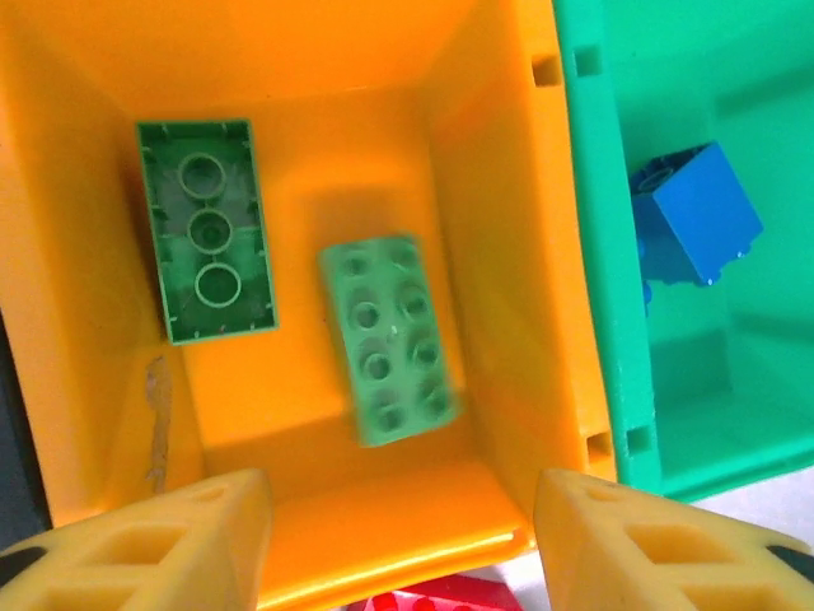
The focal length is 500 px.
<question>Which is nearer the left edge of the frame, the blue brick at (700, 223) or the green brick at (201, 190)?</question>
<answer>The green brick</answer>
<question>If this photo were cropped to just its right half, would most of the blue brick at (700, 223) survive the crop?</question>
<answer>Yes</answer>
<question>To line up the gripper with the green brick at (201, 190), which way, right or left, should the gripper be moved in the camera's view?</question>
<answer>Left</answer>
